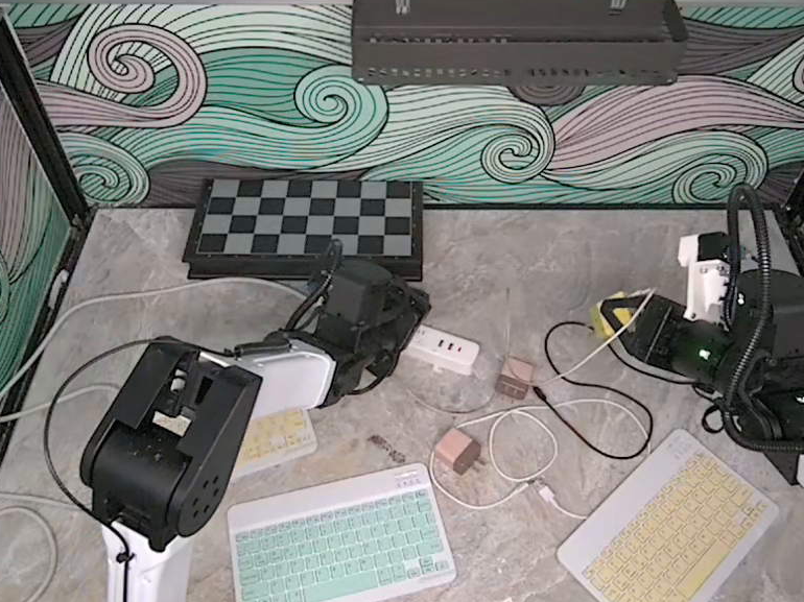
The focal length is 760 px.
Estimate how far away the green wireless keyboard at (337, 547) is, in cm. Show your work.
Edges: (231, 571), (443, 523)
True size ≈ 24.9 cm
Size in pixels = √((443 - 231)² + (571 - 523)²) = 217 px
Distance from the camera = focal length × true size / size in pixels = 760 × 24.9 / 217 = 87.2 cm
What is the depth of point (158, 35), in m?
1.051
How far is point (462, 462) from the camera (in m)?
0.937
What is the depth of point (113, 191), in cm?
126.4
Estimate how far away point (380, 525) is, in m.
0.904
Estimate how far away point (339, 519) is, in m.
0.905
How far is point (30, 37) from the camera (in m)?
1.043
